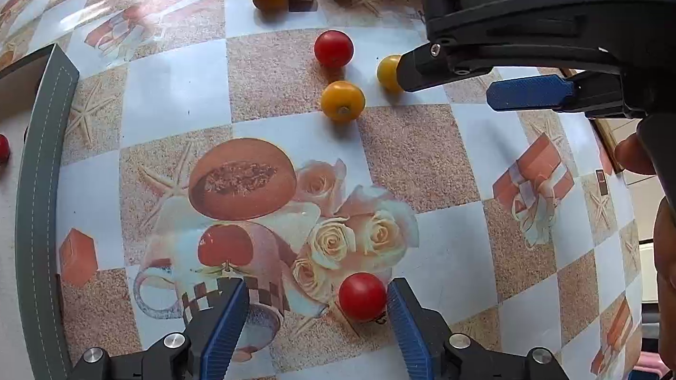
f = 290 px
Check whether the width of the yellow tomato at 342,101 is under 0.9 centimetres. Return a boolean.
false
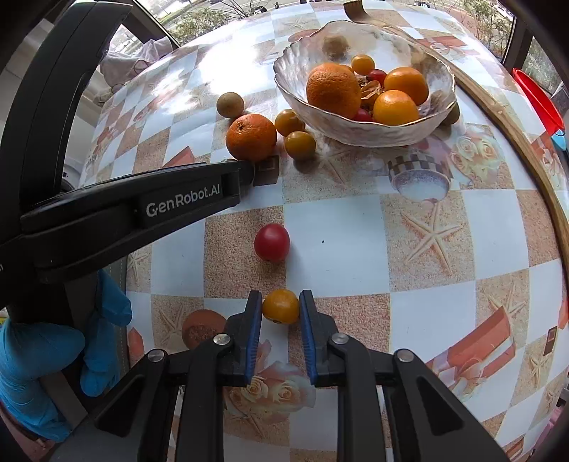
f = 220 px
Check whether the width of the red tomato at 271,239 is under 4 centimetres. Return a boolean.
true
